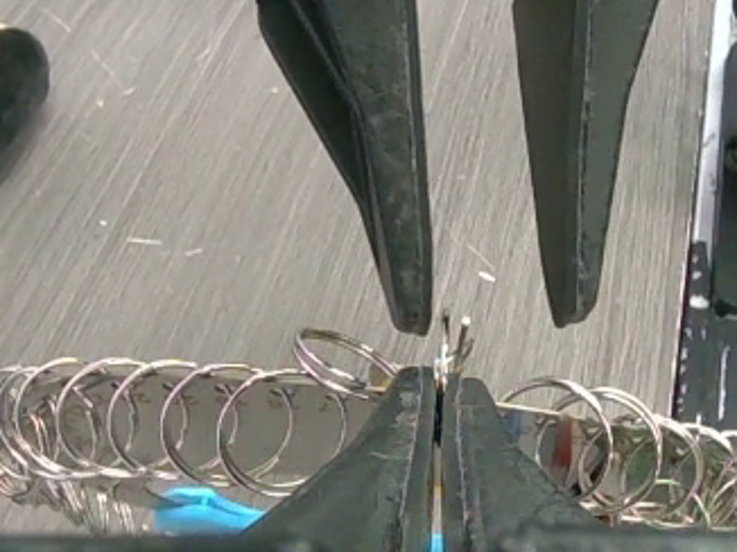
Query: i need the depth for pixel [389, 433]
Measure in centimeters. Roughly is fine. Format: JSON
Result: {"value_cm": 11}
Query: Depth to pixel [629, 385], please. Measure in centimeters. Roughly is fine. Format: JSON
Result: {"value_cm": 40}
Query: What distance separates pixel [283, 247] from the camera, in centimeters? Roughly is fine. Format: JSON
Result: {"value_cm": 45}
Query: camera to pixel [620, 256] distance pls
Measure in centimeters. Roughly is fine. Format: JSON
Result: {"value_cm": 44}
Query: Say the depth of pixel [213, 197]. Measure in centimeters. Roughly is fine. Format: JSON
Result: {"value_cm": 47}
